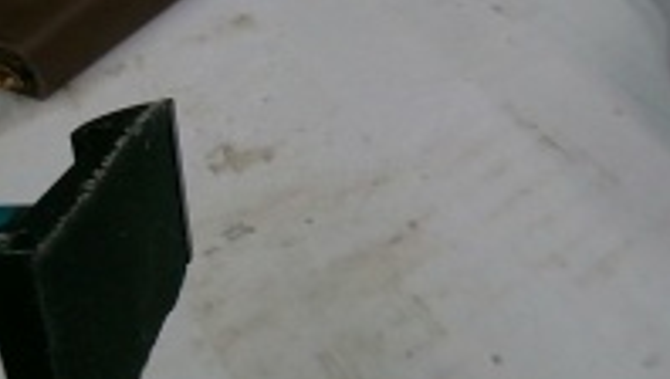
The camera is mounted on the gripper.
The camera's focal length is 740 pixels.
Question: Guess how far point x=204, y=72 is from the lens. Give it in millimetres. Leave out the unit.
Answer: 269

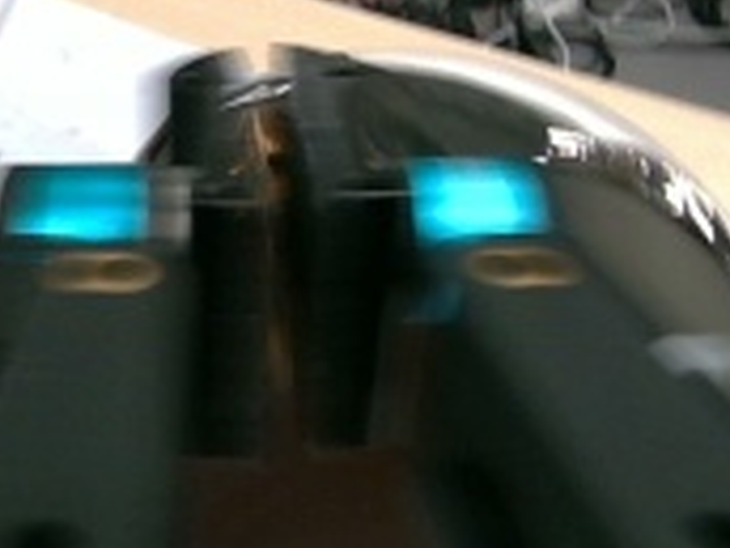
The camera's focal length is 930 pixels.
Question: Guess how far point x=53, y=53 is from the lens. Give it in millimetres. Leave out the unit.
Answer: 384

